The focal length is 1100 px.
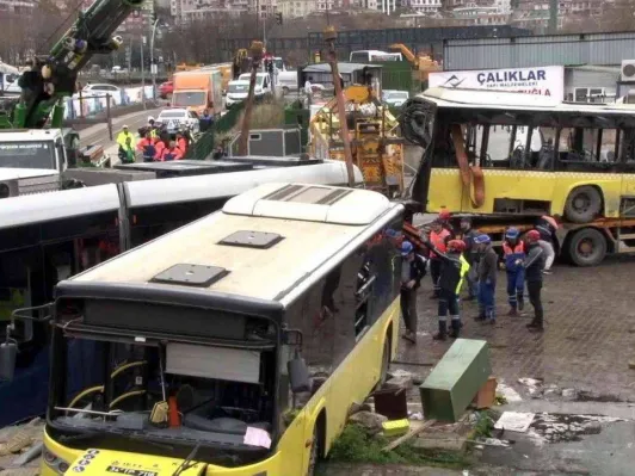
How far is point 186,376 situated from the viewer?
836 centimetres

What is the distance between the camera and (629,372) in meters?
15.3

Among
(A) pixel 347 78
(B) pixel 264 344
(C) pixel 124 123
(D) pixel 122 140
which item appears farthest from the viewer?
(C) pixel 124 123

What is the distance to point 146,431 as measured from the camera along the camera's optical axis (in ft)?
27.0

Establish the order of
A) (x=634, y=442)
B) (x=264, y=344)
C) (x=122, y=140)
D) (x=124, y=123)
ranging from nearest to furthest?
(x=264, y=344) → (x=634, y=442) → (x=122, y=140) → (x=124, y=123)

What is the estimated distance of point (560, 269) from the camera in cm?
2305

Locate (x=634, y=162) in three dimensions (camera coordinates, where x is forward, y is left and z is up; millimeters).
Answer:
(22632, -6527, 1549)

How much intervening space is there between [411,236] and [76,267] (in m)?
5.97

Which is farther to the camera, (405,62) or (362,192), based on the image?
(405,62)

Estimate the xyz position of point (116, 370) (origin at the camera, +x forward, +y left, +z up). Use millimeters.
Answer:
(8592, 1566, -1032)

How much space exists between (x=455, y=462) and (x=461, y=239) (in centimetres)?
814

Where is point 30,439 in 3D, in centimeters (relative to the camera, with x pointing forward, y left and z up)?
(1156, 301, -211)

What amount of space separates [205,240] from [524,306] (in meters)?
10.4

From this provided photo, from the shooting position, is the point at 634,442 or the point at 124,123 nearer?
the point at 634,442

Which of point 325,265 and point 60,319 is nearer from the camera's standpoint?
point 60,319

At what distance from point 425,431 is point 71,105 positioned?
49.1m

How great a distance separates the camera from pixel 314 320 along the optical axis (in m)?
9.56

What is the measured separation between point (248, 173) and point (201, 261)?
726cm

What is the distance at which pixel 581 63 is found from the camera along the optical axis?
146ft

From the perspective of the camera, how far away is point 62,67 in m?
27.3

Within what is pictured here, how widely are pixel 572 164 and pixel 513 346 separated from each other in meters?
6.72

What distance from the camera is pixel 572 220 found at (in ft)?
74.3

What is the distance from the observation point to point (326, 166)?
19609 mm
